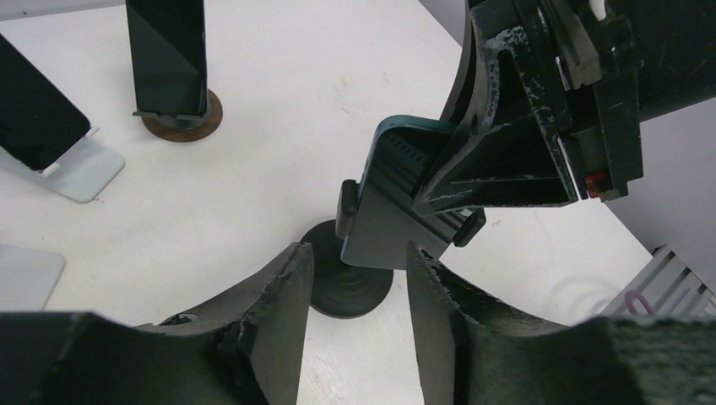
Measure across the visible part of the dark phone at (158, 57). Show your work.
Actual size ≈ 7.1 cm
Endpoints: (131, 59), (204, 56)
Apparent size = √((204 − 131)² + (59 − 56)²) = 73 px
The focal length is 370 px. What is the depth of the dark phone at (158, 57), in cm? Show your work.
Distance from the camera = focal length × actual size ÷ apparent size = 370 × 7.1 ÷ 73 = 36.0 cm
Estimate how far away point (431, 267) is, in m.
0.112
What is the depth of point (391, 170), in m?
0.188
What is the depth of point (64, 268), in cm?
34.2
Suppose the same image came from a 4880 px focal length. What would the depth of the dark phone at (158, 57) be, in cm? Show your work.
Distance from the camera = focal length × actual size ÷ apparent size = 4880 × 7.1 ÷ 73 = 474.6 cm
